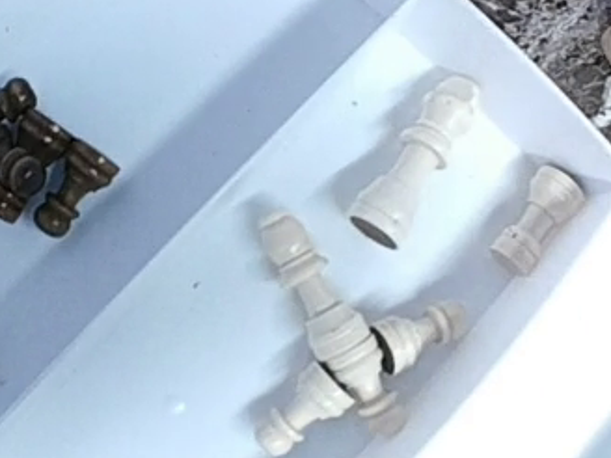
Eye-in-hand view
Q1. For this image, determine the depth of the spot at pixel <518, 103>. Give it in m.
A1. approximately 0.177 m

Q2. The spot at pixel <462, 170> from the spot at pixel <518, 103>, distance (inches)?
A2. approximately 1.1 in

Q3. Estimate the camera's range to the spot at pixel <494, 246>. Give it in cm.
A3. approximately 18.5 cm

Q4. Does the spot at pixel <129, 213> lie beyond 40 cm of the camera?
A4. no

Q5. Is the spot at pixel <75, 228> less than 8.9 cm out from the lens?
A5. no

